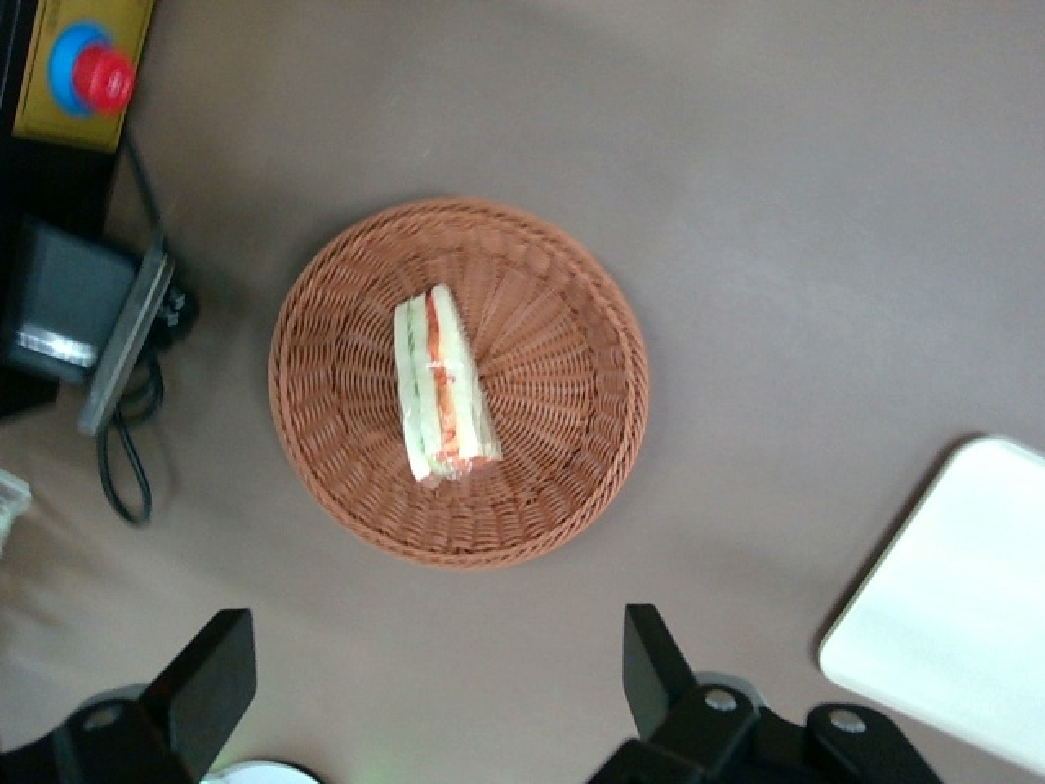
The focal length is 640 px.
Q1. To drag the cream-beige tray at (965,619) toward the middle of the image, which side of it do you hold, right or left?
Options: right | left
A1. left

Q2. If a lid made to fit the round reddish-brown wicker basket at (555,293) were put over the sandwich at (443,384), would it be too small?
Options: yes | no
A2. no

